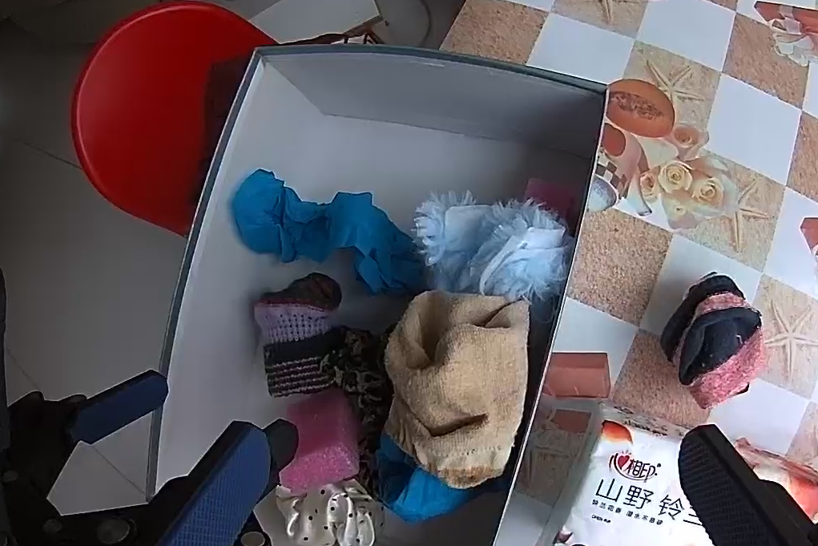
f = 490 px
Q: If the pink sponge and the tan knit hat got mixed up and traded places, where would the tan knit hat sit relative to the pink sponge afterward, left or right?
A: left
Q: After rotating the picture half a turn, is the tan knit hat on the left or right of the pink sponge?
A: left
